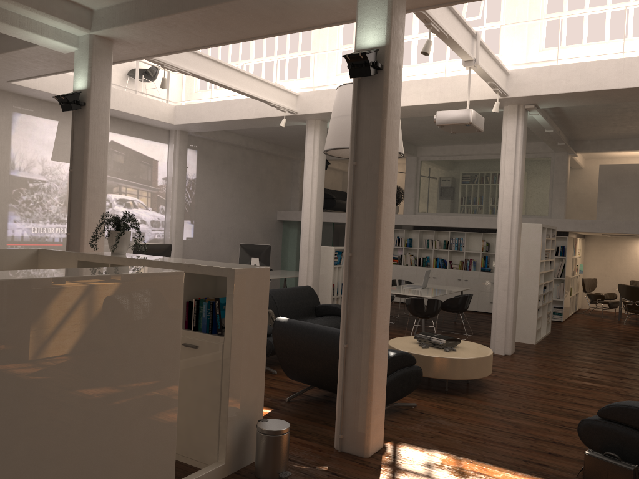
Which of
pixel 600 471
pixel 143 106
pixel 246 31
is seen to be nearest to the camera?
pixel 600 471

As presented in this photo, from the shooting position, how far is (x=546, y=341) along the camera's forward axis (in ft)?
42.1

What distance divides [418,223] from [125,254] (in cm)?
1278

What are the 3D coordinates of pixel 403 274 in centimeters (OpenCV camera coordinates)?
(282, 118, 1858)

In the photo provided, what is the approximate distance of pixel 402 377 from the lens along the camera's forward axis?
6.99 meters

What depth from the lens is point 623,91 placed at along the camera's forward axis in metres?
9.67

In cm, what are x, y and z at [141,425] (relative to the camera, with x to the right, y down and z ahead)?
(-135, 141, 420)

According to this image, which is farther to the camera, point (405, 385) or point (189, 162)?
point (189, 162)

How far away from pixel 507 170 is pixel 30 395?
9.72 metres

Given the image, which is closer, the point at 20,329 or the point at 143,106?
the point at 20,329

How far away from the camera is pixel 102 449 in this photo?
154 inches

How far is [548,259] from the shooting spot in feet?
44.4

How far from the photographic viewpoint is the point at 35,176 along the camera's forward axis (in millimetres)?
12737

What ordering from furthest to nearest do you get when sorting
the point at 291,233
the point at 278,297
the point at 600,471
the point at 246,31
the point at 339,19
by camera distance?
the point at 291,233, the point at 278,297, the point at 246,31, the point at 339,19, the point at 600,471

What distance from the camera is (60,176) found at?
1327cm

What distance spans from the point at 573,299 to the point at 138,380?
16847 millimetres

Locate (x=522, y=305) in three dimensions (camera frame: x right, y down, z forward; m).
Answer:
(4.60, 1.49, 12.52)

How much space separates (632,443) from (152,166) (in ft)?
44.5

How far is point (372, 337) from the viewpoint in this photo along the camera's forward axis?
5.63m

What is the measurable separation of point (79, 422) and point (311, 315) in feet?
25.3

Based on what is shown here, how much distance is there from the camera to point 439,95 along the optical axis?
11.1 meters

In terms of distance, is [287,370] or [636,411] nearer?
[636,411]

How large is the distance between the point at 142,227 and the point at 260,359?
11028 millimetres
